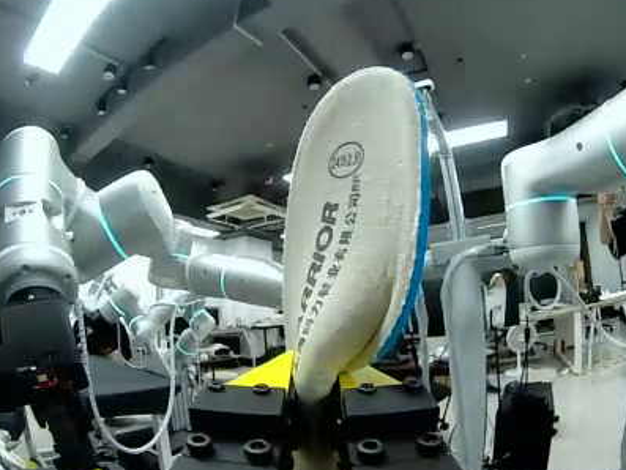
### For the insole at 353,226 and pixel 513,33, whose distance to the camera is larger?
Pixel 513,33.

### Need depth of pixel 396,248 from the camera.
9 centimeters.

### Tell me if pixel 178,104 is farther away than pixel 128,13. Return a boolean.
True

